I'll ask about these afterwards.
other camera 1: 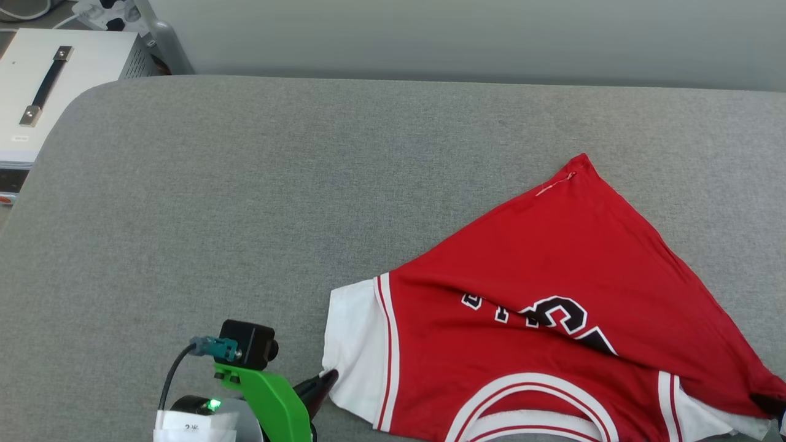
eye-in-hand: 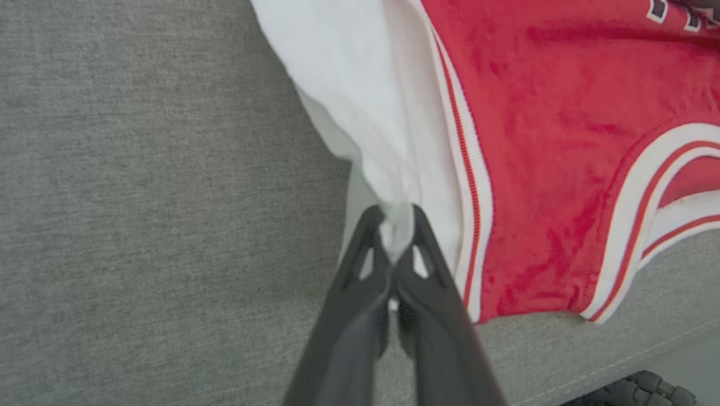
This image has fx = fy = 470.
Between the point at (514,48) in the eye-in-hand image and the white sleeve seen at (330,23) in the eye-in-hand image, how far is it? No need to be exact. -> 87 mm
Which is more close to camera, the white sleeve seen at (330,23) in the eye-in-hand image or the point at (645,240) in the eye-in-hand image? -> the white sleeve seen at (330,23) in the eye-in-hand image
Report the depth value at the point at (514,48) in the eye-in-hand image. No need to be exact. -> 188 mm
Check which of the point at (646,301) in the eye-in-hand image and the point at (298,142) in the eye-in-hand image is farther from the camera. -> the point at (646,301) in the eye-in-hand image
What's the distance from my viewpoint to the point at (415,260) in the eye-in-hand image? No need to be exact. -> 87 mm
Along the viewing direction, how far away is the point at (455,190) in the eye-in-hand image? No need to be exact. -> 162 mm
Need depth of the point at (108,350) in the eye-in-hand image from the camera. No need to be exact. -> 140 mm
